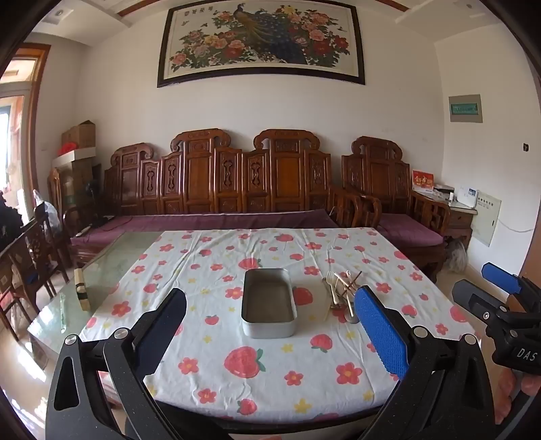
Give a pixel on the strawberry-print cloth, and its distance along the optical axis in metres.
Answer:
(216,366), 0.346 metres

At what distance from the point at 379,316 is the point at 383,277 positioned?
2.089 feet

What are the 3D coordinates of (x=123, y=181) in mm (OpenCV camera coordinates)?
(-1377, -454, 1556)

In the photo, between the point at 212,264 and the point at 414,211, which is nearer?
the point at 212,264

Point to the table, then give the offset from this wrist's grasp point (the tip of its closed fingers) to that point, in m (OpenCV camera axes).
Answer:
[101, 271], offset (-0.665, 0.126, 0.481)

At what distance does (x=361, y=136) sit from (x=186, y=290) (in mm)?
1729

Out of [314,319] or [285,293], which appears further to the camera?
[285,293]

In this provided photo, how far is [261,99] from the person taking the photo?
1.435 meters

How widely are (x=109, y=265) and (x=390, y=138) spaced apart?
218.5 cm

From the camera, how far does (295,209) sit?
1.621m

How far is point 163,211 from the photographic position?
1602 millimetres

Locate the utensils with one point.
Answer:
[342, 291]

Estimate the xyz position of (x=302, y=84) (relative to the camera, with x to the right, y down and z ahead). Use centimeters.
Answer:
(26.5, -119.6, 138.2)

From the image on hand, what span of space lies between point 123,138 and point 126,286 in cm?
168.3

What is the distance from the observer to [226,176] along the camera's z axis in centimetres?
157.3

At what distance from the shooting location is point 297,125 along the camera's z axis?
151.9 centimetres

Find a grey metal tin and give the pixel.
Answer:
(269,308)

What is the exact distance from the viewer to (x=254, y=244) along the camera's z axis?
2.802 ft

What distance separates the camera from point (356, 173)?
62.38 inches

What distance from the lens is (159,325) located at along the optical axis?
0.256ft
